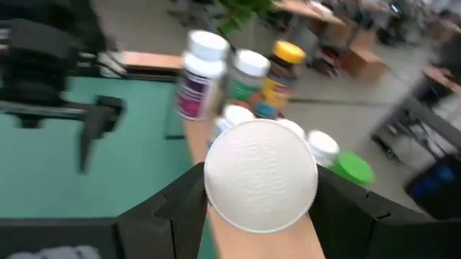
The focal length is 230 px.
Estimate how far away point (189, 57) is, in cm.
32.5
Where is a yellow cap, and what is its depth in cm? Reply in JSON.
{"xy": [287, 50], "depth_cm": 37.3}
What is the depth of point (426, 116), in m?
2.16
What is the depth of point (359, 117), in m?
2.88
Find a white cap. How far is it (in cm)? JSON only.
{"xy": [252, 63], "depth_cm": 35.0}
